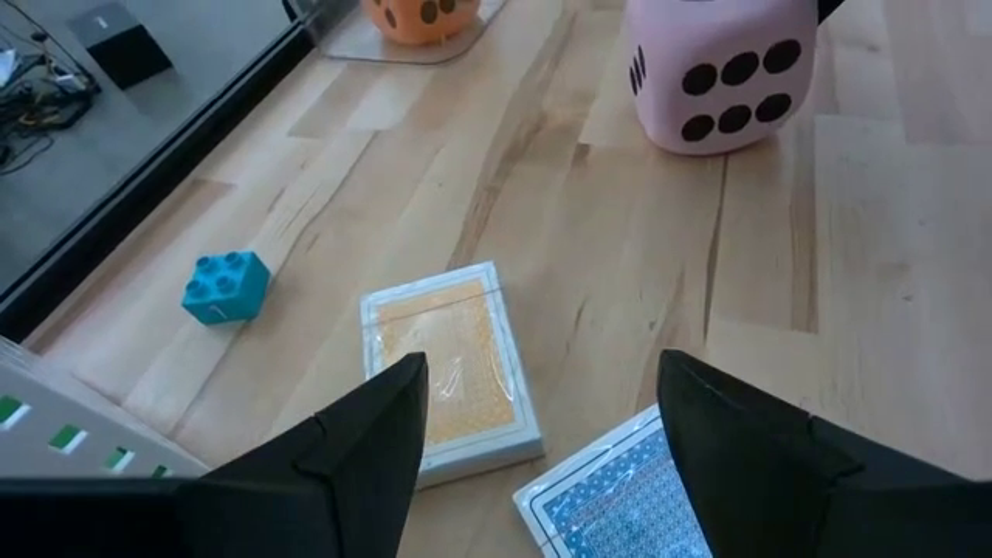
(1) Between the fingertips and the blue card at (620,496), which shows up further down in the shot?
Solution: the blue card at (620,496)
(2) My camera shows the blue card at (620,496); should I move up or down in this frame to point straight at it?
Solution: down
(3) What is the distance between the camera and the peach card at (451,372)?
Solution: 205 mm
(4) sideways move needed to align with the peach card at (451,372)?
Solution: left by 30 mm
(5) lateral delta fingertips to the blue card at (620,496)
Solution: right by 30 mm
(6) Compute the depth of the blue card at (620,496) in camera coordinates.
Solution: 167 mm
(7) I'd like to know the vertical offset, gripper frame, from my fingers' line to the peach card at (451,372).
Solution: down by 49 mm
